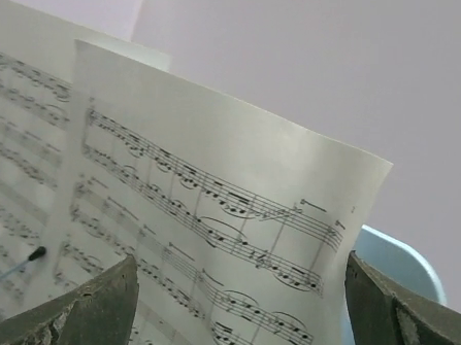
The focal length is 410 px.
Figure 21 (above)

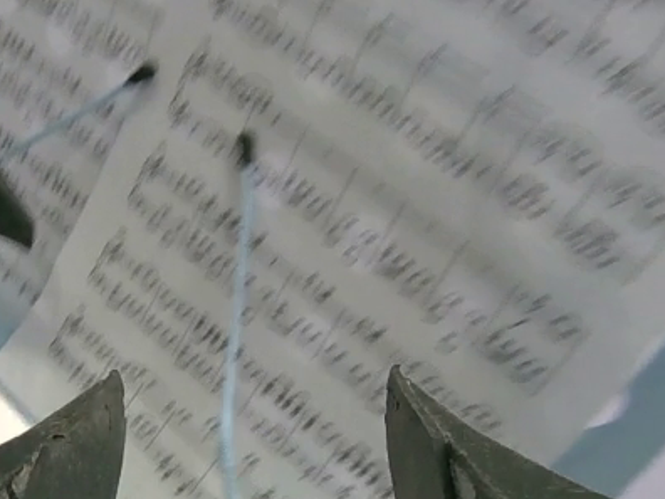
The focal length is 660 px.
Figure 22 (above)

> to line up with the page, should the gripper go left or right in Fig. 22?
right
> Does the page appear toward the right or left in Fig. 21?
left
